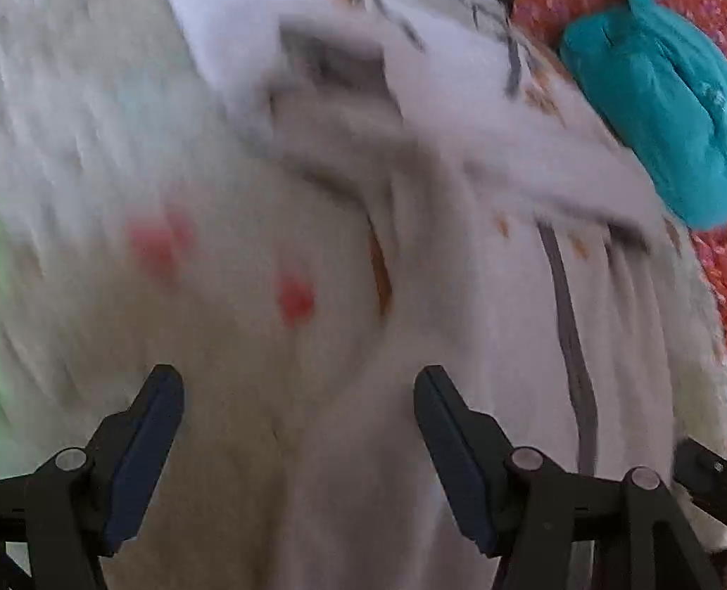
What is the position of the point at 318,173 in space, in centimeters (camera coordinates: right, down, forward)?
(-2.0, -5.6, 19.1)

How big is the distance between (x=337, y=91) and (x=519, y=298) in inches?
5.75

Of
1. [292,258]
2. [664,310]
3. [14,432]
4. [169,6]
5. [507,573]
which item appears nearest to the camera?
[507,573]

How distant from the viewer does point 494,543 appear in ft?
0.226

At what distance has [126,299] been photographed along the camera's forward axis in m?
0.121

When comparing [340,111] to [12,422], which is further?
[340,111]

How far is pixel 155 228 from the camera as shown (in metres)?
0.137

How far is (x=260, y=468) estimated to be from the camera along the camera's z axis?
0.125m

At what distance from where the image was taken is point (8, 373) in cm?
9.1

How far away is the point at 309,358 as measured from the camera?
0.149m

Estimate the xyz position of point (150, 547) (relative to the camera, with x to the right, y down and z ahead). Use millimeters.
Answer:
(-58, 76, 99)

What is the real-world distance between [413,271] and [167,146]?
0.381 ft

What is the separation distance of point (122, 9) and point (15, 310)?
183 mm

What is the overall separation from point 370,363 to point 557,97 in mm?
365

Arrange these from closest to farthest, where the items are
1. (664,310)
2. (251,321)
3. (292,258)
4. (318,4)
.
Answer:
(251,321)
(292,258)
(318,4)
(664,310)

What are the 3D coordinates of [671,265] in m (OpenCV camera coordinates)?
(0.382, -0.025, 0.432)

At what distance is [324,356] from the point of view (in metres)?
0.152

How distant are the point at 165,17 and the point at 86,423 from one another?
0.216m

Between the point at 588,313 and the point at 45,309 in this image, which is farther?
the point at 588,313

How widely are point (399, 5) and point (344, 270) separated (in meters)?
0.281

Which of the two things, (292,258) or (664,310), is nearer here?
(292,258)

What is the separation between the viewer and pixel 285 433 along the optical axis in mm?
134

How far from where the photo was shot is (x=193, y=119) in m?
0.169
